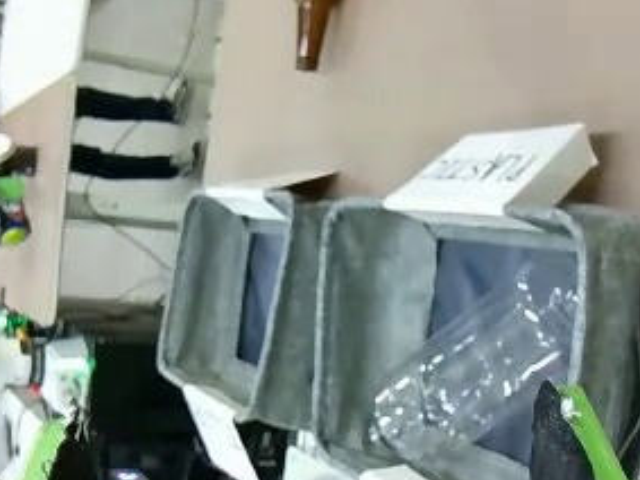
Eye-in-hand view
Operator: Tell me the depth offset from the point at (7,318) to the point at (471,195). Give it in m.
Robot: about -1.582 meters
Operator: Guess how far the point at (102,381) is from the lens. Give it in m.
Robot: about 2.004 meters
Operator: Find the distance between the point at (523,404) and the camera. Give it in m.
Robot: about 0.597 meters
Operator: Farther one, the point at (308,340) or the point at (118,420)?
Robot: the point at (118,420)
